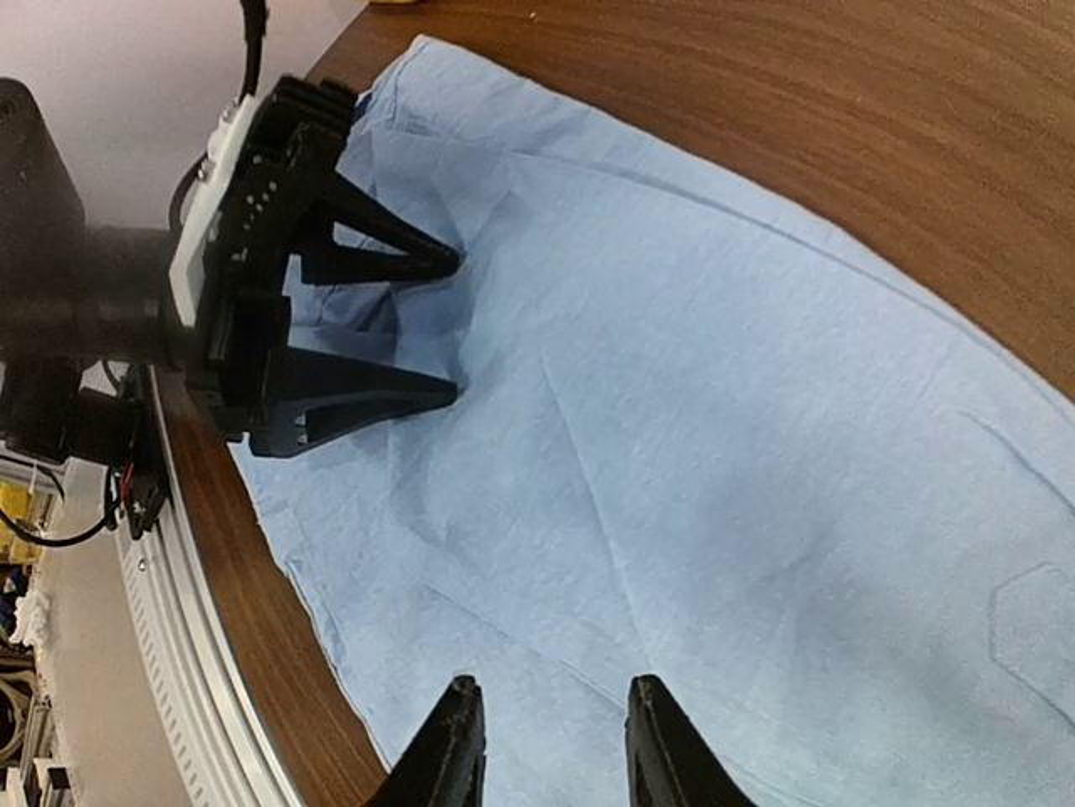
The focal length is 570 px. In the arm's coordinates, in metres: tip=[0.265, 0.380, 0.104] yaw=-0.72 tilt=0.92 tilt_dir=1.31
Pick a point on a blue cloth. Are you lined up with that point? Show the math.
Blue cloth: pixel (733, 466)
Where the gripper would land if it went straight down: (685, 664)
Error right in the picture ~ 0.019 m
Error up in the picture ~ 0.058 m
Picture right, in the arm's axes = (cos(yaw), sin(yaw)) = (cos(-0.72), sin(-0.72)) = (0.752, -0.659)
Picture up, in the arm's axes = (-sin(yaw), cos(yaw)) = (0.659, 0.752)
Move = error right * picture right + error up * picture up = 0.019 * (0.752, -0.659) + 0.058 * (0.659, 0.752) = (0.053, 0.031) m
New position = tip + move = (0.265, 0.380) + (0.053, 0.031) = (0.318, 0.411) m
Distance to move = sqrt(0.053**2 + 0.031**2) = 0.061 m
Lined up (within 0.02 m)? 0.061 >= 0.02, so no
